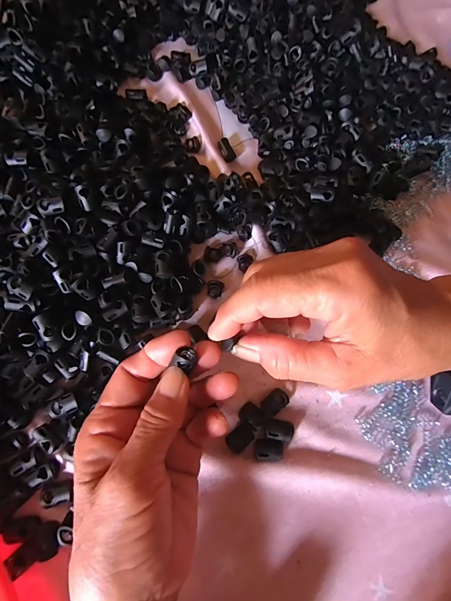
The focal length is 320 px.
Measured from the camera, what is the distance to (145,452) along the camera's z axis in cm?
16.1

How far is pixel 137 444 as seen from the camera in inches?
6.44

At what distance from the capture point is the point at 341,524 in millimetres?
223

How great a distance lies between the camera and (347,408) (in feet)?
0.803

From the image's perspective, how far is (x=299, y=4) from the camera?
0.293 meters

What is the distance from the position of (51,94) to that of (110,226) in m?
0.131

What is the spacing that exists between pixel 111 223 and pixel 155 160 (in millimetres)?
75

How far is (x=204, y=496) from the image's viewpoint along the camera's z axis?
8.91 inches

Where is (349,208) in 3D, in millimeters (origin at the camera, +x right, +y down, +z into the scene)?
(105, -77, 273)

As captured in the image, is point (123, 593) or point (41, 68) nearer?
point (123, 593)

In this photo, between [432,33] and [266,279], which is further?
[432,33]

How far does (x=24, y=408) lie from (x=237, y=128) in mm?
297

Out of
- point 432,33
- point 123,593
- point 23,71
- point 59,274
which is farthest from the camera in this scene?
point 432,33

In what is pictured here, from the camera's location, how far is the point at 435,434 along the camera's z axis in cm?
23.8

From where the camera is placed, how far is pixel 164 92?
321mm

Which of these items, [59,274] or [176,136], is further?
[176,136]

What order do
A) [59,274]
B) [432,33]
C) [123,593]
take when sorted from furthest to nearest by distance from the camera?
[432,33], [59,274], [123,593]

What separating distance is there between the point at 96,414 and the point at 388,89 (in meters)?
0.372

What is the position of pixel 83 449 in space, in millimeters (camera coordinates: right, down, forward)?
(-77, 81, 175)

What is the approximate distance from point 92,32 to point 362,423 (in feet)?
1.368

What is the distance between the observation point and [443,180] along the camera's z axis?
0.971ft

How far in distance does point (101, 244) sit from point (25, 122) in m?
0.126

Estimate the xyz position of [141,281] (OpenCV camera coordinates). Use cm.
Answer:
(-6.4, -1.5, 24.9)
